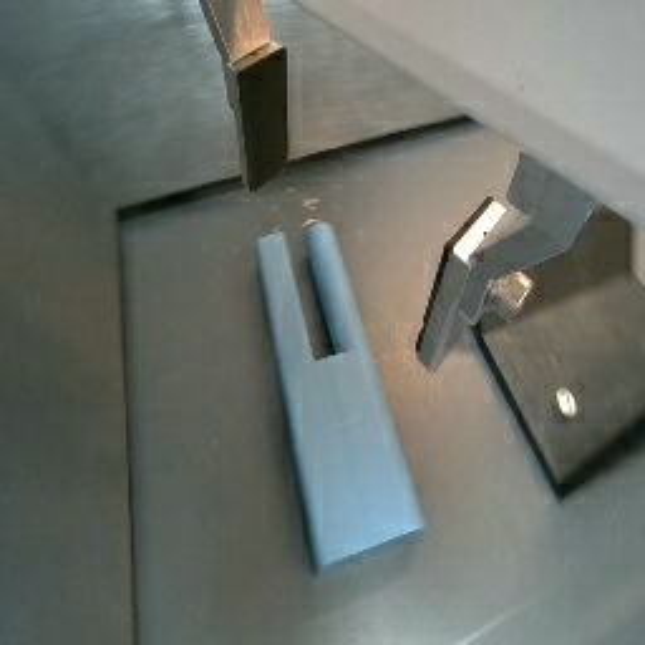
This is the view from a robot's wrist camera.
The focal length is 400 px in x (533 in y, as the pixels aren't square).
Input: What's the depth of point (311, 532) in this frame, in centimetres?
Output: 17.8
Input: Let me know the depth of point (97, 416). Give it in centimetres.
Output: 19.7
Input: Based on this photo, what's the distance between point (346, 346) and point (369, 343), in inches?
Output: 0.6
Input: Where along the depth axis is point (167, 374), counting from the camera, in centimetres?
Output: 22.9
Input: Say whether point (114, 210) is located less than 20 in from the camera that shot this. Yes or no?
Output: Yes.
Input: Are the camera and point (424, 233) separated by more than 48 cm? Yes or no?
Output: No.
